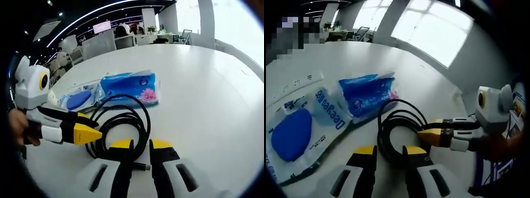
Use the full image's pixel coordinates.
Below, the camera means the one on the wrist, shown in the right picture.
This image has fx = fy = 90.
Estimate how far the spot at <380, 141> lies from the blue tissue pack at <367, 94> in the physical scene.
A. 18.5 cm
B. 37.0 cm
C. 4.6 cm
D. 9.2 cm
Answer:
D. 9.2 cm
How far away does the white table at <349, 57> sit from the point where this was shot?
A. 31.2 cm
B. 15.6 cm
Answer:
A. 31.2 cm
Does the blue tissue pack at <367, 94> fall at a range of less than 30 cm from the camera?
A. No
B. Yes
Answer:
B. Yes
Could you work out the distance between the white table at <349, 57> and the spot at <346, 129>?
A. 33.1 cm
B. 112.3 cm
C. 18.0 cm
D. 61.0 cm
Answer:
A. 33.1 cm
